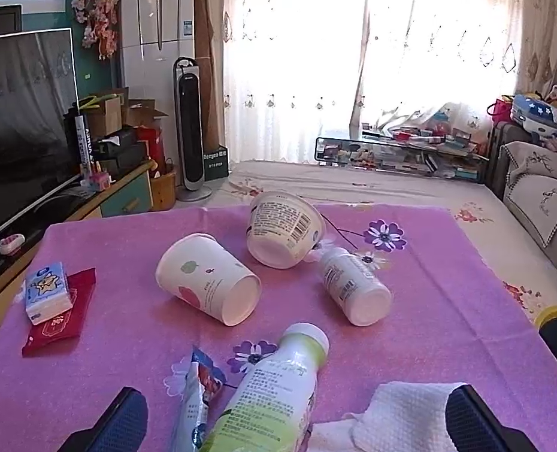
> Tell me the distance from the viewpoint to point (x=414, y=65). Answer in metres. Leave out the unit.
2.536
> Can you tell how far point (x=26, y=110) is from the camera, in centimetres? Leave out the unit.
141.1
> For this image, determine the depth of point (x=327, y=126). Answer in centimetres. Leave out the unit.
286.1
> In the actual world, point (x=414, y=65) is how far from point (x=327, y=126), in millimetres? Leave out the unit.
857
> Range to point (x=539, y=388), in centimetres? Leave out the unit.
25.4
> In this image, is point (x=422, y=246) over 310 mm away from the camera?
yes
